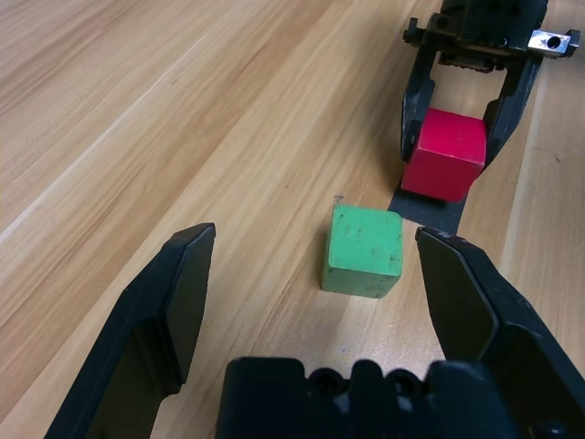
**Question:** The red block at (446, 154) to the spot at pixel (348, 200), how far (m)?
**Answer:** 0.073 m

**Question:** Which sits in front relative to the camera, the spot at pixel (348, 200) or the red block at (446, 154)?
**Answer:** the red block at (446, 154)

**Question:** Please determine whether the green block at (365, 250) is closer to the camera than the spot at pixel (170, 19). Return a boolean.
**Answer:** true

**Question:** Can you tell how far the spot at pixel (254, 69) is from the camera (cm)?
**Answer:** 32.6 cm

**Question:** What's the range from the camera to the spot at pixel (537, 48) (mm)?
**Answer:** 196 mm

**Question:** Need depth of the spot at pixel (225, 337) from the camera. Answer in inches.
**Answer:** 8.2 in

